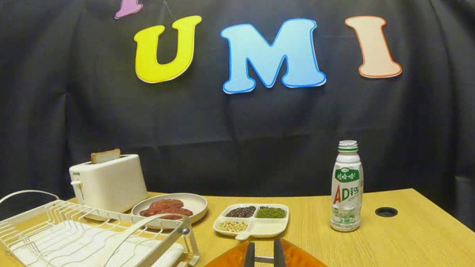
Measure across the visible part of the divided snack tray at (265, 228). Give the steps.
Actual span ≈ 15.9 cm
Opposite edges: (214, 221), (288, 221)
Span in pixels = 288 - 214 = 74 px
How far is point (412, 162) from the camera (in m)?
0.69
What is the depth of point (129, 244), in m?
0.35
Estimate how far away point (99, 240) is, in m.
0.34
